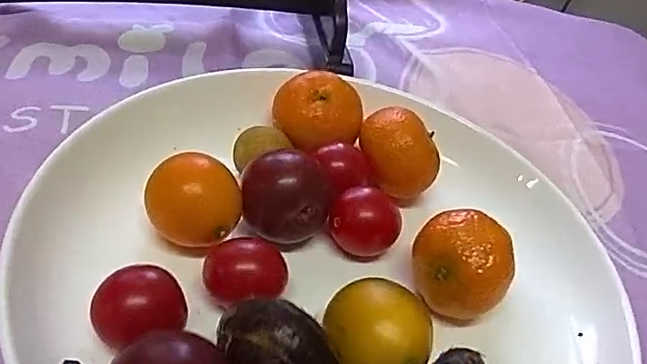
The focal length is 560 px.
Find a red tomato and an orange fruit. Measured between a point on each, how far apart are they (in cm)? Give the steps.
Red tomato: at (134, 301), depth ≈ 17.4 cm
Orange fruit: at (462, 256), depth ≈ 20.2 cm
Gap in the image plane ≈ 11.7 cm
Depth gap = 20.2 − 17.4 = 2.8 cm
Straight-line distance = √(gap in the image plane² + depth gap²) = √(11.7² + 2.8²) = 12.0 cm
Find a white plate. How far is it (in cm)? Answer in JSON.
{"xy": [559, 346], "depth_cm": 21.5}
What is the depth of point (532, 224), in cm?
25.5
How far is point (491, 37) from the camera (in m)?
0.40
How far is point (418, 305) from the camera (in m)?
0.18
